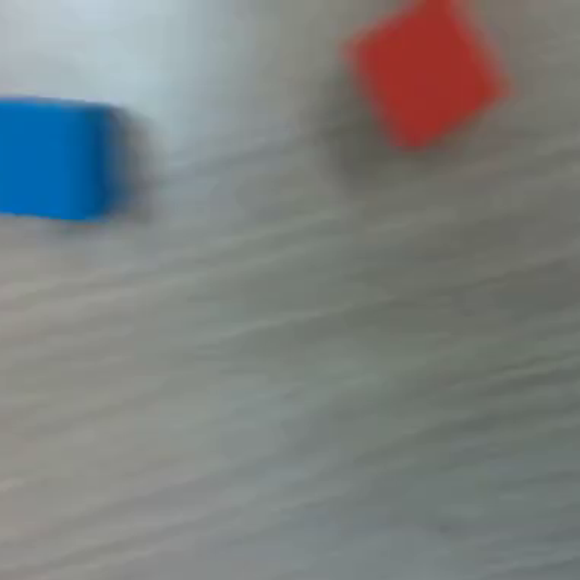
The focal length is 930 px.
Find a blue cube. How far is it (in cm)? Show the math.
Position in the image: (43, 151)
Endpoints: (44, 99), (44, 216)
Size in pixels = 216 − 99 = 117 px
Physical size ≈ 2.6 cm
Depth = focal length × physical size ÷ size in pixels = 930 × 2.6 ÷ 117 = 20.7 cm
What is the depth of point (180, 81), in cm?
22.8
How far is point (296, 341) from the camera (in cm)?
24.5
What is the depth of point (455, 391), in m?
0.245
